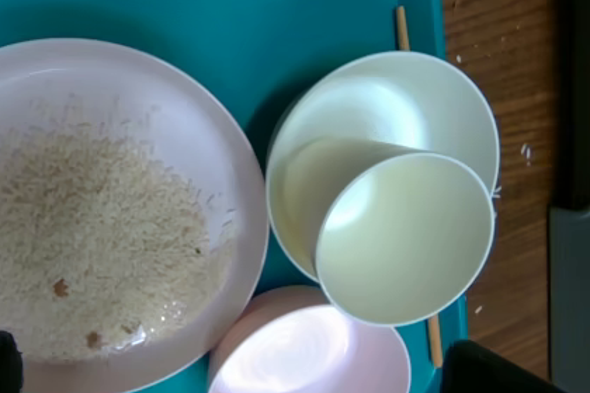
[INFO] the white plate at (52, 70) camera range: 209 mm
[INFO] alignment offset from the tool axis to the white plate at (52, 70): 82 mm to the left, 32 mm up
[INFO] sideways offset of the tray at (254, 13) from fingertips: 11 mm to the right
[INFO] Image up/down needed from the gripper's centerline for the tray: up
